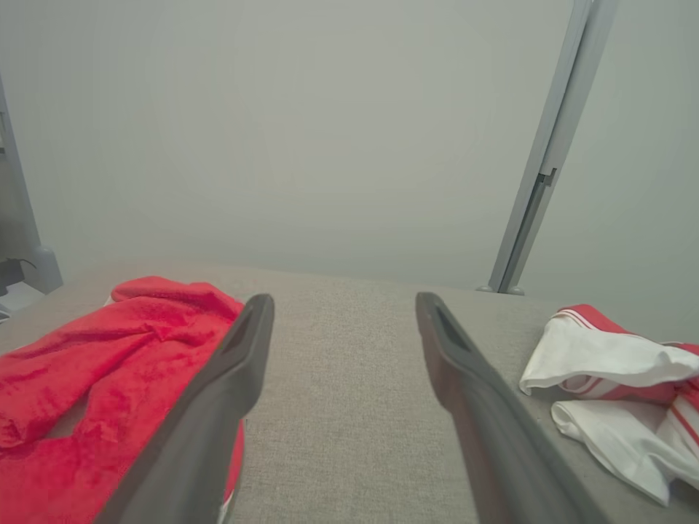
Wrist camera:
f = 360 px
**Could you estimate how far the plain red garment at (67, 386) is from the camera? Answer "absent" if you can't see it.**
220 mm

